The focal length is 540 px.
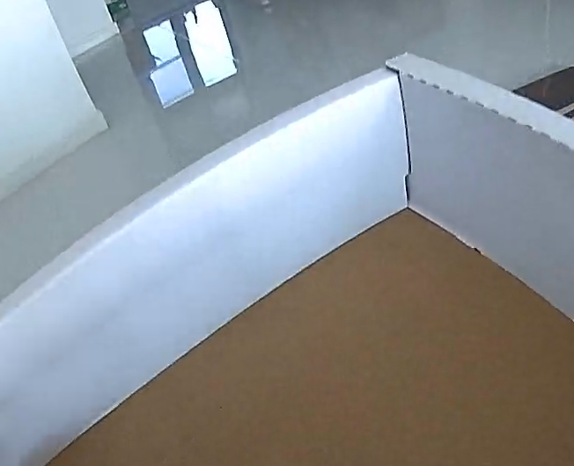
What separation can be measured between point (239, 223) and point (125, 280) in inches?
2.64

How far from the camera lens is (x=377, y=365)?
26.6cm

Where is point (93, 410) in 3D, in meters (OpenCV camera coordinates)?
(-0.116, 0.095, 0.292)

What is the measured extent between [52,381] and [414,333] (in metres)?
0.198

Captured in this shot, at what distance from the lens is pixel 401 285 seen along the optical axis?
11.83 inches

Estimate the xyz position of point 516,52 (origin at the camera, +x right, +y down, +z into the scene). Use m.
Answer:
(0.750, -0.675, 1.720)

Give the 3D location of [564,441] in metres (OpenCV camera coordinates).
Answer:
(0.123, 0.090, 0.205)

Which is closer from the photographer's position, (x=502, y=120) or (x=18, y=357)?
(x=502, y=120)

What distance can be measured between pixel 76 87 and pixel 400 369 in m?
1.890

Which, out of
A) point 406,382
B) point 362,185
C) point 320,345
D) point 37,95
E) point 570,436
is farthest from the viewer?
point 37,95

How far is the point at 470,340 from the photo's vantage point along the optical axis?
0.260m

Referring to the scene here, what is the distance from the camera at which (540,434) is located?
211 millimetres

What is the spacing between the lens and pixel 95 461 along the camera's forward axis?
0.272m

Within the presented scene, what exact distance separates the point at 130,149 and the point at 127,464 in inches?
65.65

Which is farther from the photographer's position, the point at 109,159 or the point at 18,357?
the point at 109,159

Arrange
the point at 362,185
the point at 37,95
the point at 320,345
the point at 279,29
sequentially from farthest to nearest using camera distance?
1. the point at 279,29
2. the point at 37,95
3. the point at 362,185
4. the point at 320,345

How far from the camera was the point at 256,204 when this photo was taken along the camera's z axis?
0.294 meters

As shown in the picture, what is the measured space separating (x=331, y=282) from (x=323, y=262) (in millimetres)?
19

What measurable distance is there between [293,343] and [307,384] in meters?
0.029

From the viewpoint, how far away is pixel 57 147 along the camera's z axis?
6.179 feet

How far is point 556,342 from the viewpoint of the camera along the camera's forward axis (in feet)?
0.797

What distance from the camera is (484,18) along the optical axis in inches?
78.74

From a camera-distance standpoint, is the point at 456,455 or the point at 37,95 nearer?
the point at 456,455
